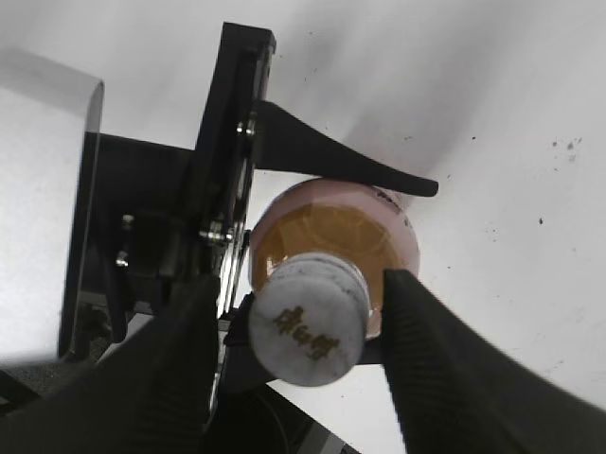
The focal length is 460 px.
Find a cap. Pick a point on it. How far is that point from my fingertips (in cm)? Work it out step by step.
Where the fingertips would meet: pixel (300, 306), depth ~ 12.1 cm
Cap: pixel (308, 323), depth ~ 10.6 cm
Forward = object depth - fingertip depth = 10.6 - 12.1 = -1.5 cm
Right of the fingertips ~ 0.2 cm
Down from the fingertips ~ 0.1 cm
Total distance = sqrt(forward**2 + right**2 + down**2) = sqrt((-1.5)**2 + 0.2**2 + 0.1**2) = 1.5 cm
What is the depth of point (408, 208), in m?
0.319
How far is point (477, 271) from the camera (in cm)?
31.6
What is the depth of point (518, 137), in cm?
30.2
